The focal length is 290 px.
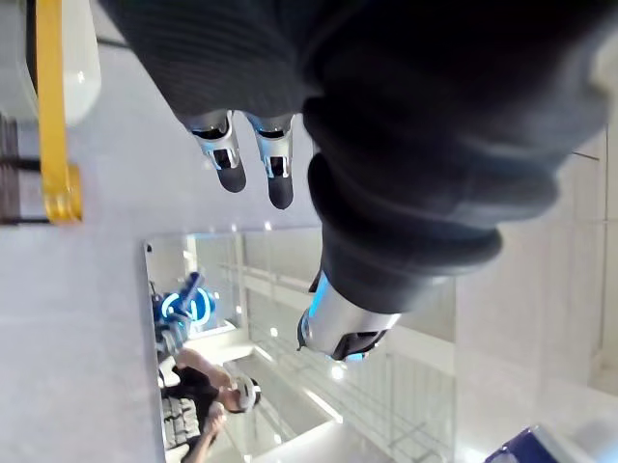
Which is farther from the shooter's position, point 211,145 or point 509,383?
point 509,383

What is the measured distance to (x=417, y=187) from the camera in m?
0.063

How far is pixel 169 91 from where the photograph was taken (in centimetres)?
8.3

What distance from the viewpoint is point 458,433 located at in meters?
1.126

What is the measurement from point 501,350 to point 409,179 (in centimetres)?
128.6

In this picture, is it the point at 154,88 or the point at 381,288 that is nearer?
the point at 381,288

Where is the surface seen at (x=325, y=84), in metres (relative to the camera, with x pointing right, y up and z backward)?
(0.002, 0.036, -0.066)

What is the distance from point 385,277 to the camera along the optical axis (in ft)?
0.224

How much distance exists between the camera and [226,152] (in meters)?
0.155

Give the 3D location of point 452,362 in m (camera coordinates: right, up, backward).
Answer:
(0.534, -0.476, -1.157)

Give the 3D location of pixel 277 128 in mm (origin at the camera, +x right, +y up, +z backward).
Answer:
(-18, 52, -134)

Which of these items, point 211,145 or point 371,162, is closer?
point 371,162

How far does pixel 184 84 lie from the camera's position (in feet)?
0.263

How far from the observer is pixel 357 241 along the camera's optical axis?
7.2 cm

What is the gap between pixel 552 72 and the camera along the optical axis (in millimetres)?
46

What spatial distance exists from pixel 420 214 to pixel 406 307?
25mm

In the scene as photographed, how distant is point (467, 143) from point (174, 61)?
2.80 inches

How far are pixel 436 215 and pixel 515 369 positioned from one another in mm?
1320

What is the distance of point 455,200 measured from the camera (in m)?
0.064

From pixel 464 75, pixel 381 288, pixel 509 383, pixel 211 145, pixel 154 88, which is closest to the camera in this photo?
pixel 464 75

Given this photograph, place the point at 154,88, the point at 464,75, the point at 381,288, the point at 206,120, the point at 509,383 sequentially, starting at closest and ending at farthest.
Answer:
the point at 464,75 → the point at 381,288 → the point at 206,120 → the point at 154,88 → the point at 509,383
